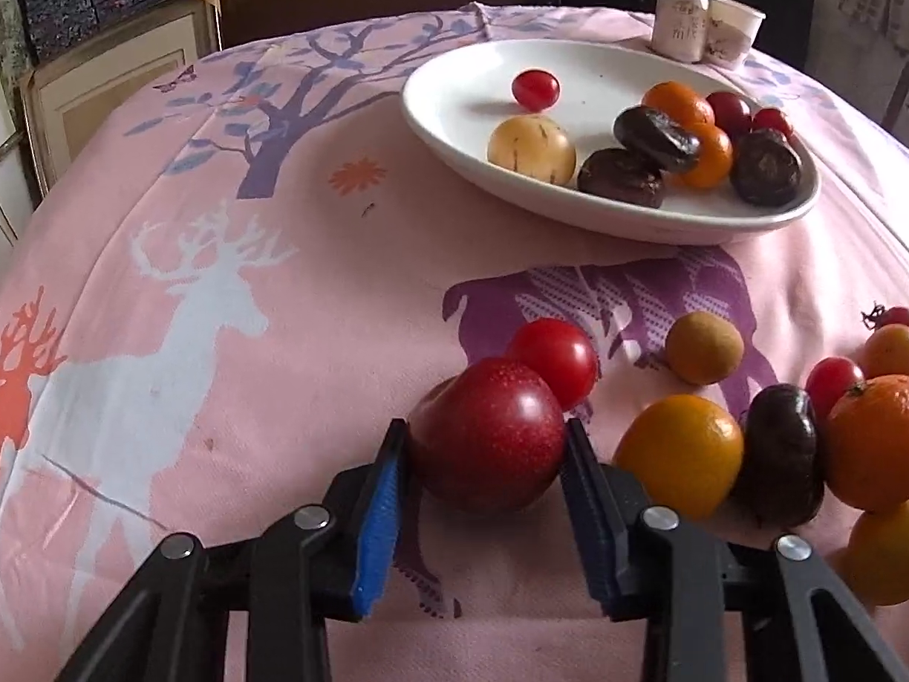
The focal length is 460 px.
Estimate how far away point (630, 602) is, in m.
0.063
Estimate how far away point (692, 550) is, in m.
0.066
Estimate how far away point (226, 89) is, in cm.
35.8
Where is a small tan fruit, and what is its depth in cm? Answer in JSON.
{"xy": [702, 346], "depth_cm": 14.1}
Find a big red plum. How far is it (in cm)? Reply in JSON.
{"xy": [491, 447], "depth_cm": 9.6}
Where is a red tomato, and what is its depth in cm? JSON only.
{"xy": [555, 354], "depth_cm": 13.2}
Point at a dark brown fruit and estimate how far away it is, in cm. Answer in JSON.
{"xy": [784, 447], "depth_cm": 10.2}
